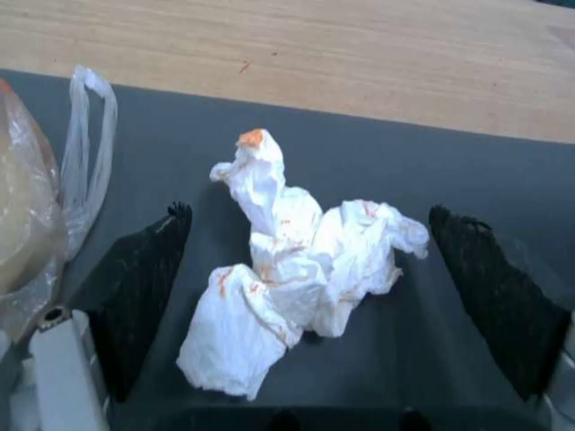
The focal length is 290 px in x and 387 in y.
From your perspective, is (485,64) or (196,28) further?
(485,64)

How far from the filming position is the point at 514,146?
19.9 cm

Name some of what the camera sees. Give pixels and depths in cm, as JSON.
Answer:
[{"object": "dark grey mat", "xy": [383, 167], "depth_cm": 15.5}, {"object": "crumpled white orange-stained tissue wad", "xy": [293, 263], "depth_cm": 8.7}]

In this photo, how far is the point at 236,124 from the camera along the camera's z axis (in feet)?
0.49

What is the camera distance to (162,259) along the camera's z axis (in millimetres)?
93

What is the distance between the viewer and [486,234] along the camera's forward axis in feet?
0.30

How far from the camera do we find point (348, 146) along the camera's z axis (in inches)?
6.26

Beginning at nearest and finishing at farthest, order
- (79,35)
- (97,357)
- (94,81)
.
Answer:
1. (97,357)
2. (94,81)
3. (79,35)

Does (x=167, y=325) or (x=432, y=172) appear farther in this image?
(x=432, y=172)

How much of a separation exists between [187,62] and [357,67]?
0.12 meters

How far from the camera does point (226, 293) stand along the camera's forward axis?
8.4cm

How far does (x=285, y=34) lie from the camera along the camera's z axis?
0.719 feet

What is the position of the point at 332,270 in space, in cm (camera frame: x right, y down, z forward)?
(1.5, 1.3, 9.2)

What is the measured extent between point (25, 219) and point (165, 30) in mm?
148

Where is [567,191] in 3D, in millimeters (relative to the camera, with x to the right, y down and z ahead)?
(181, -12, 185)

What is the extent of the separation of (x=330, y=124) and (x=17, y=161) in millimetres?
135

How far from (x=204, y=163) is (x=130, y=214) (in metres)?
0.04

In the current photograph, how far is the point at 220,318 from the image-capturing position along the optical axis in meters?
0.08
